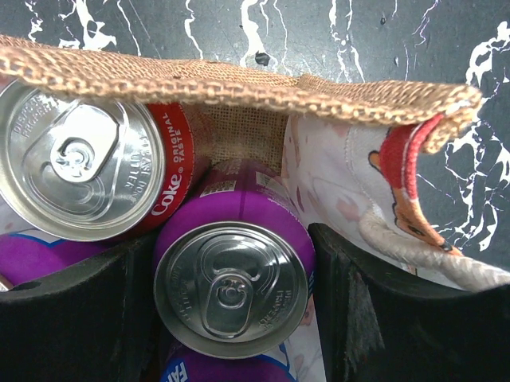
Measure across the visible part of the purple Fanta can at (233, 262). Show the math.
True size: about 5.7 cm
Opposite edges: (175, 212), (300, 319)
Size in pixels = sqrt((300 - 175)^2 + (319 - 212)^2) = 165 px
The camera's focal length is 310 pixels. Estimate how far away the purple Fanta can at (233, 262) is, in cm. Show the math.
Distance from the camera = focal length * true size / size in pixels = 310 * 5.7 / 165 = 10.7 cm
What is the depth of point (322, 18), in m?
0.193
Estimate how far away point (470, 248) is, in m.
0.237
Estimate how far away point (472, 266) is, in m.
0.070
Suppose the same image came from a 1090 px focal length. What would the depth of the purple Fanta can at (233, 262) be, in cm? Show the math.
Distance from the camera = focal length * true size / size in pixels = 1090 * 5.7 / 165 = 37.7 cm
